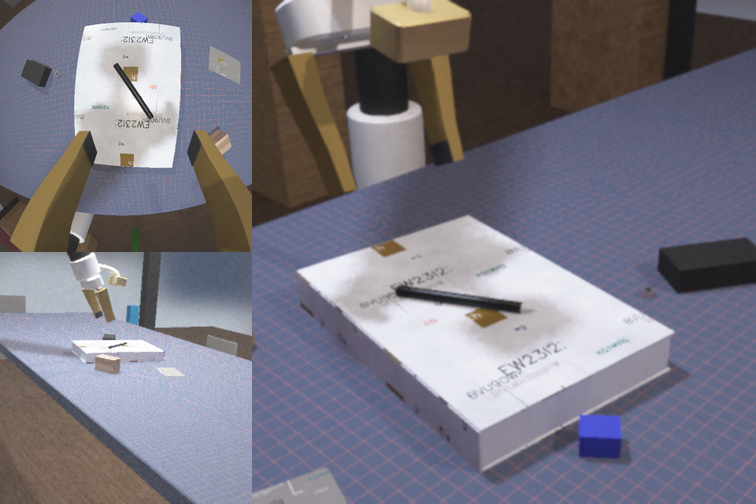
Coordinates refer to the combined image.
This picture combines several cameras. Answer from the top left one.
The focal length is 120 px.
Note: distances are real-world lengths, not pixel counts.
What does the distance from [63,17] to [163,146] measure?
1.115 feet

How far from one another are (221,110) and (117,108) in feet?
0.62

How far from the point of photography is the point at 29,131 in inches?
8.98

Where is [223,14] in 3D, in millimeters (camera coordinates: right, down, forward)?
(216, -269, 131)

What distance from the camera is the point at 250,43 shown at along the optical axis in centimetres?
13.3

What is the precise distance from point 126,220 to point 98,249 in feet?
4.47

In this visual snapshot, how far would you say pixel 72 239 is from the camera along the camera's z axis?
243mm

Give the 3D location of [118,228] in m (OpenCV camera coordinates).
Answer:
(-0.149, 1.352, 1.224)

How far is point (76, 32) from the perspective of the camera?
0.18 m

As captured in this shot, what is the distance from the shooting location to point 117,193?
0.23 metres

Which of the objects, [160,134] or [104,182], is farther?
[104,182]

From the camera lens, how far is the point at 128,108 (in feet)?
0.55

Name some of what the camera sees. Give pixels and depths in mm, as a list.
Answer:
- pen (132,89): 154 mm
- book (115,102): 167 mm
- card (224,65): 160 mm
- block (138,18): 152 mm

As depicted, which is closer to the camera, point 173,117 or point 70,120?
point 173,117

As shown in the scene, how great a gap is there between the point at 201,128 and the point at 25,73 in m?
0.37

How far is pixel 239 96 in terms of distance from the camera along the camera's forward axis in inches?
6.55

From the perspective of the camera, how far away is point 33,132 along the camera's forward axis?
0.23 meters
